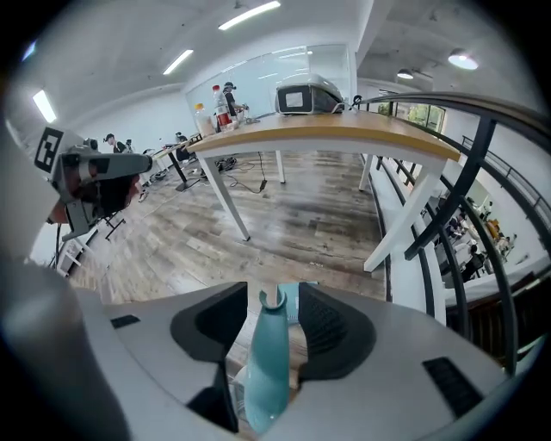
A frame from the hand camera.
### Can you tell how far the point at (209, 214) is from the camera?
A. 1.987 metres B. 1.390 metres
B

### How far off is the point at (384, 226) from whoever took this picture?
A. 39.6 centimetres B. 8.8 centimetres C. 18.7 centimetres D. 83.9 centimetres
D

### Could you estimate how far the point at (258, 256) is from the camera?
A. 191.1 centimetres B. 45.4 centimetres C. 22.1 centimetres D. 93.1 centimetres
D

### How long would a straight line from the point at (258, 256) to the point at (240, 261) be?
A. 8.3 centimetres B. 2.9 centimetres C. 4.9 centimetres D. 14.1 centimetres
D

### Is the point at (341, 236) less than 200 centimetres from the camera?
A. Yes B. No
A

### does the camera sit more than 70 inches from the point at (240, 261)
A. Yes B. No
B

